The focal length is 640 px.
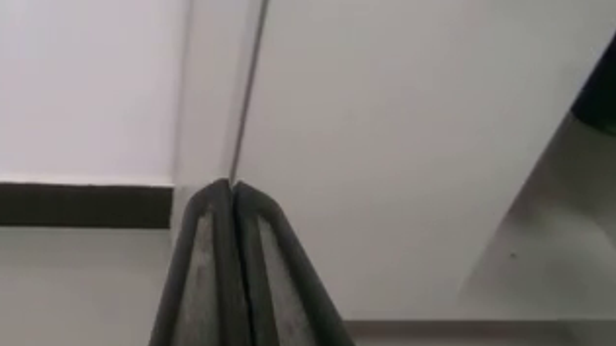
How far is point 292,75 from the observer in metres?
0.367

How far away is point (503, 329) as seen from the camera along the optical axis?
704mm

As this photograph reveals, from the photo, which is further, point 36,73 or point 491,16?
point 36,73

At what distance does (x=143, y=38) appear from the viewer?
22.25 inches

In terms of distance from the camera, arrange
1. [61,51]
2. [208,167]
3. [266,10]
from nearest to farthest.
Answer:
[266,10] < [208,167] < [61,51]

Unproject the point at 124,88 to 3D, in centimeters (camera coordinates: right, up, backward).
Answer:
(-17.2, 8.0, -59.0)

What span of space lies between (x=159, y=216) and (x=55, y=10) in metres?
0.244

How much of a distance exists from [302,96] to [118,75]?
0.883 ft

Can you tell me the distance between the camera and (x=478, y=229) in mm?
495

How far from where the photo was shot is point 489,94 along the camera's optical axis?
0.413m

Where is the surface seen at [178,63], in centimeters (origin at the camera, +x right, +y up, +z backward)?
(-11.9, 10.1, -58.9)

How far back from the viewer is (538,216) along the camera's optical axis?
2.224 ft

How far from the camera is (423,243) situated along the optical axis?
0.490 meters

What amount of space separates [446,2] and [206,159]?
18.3 centimetres

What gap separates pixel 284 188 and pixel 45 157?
1.023ft

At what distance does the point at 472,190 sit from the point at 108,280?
362mm

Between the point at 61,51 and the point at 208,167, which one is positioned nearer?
the point at 208,167

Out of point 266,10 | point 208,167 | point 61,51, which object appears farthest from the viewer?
point 61,51

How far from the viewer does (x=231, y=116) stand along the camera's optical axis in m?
0.373

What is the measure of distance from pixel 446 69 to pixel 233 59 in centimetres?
12.2

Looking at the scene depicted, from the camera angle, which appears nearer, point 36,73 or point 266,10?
point 266,10

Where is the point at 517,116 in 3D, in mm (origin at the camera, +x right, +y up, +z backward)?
(124, 34, -429)

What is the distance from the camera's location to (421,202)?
1.506 ft
